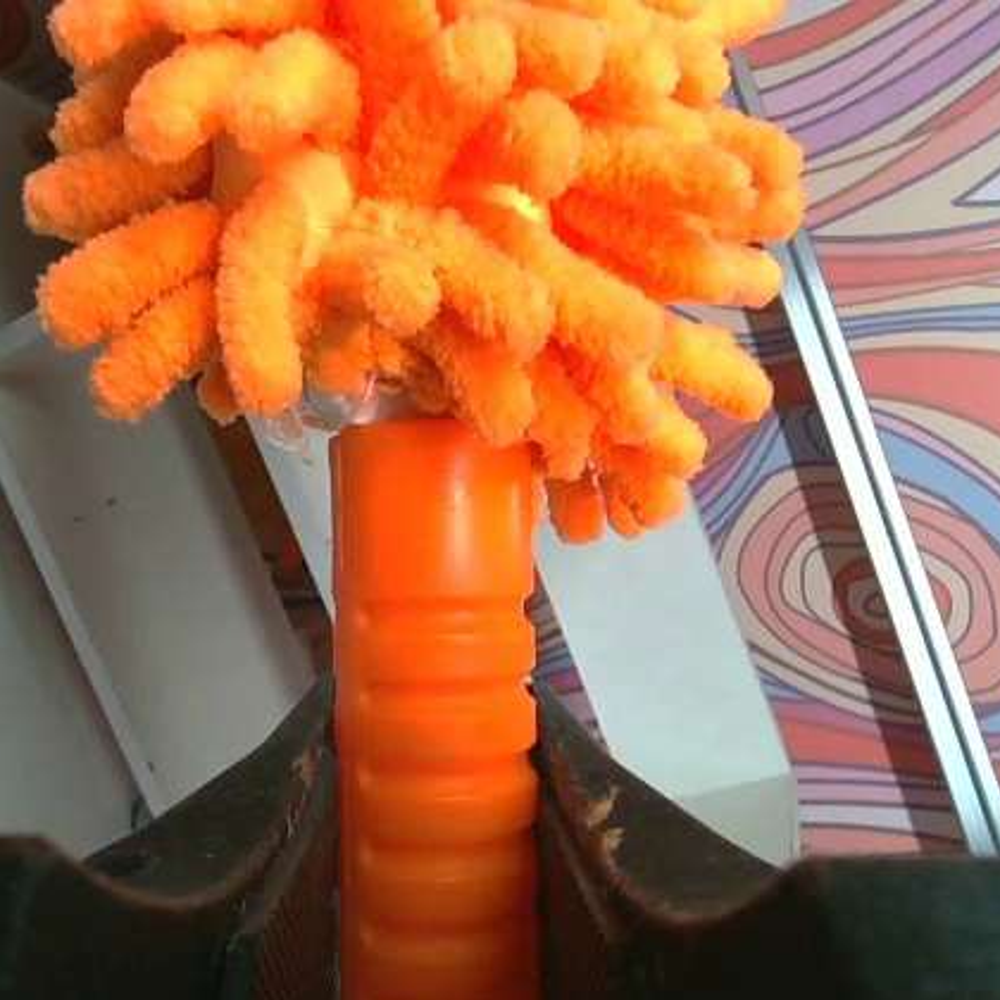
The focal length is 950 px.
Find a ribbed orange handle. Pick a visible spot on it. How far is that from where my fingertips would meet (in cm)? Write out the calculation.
Where the fingertips would meet: pixel (442, 691), depth ≈ 14.9 cm
Ribbed orange handle: pixel (432, 505), depth ≈ 10.2 cm
Forward = object depth - fingertip depth = 10.2 - 14.9 = -4.7 cm
Right of the fingertips ≈ -0.1 cm
Down from the fingertips ≈ -2.6 cm
Total distance = sqrt(forward^2 + right^2 + down^2) = sqrt((-4.7)^2 + (-0.1)^2 + (-2.6)^2) = 5.4 cm
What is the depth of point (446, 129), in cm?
8.5
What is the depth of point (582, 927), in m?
0.070
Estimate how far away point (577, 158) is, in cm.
8.8
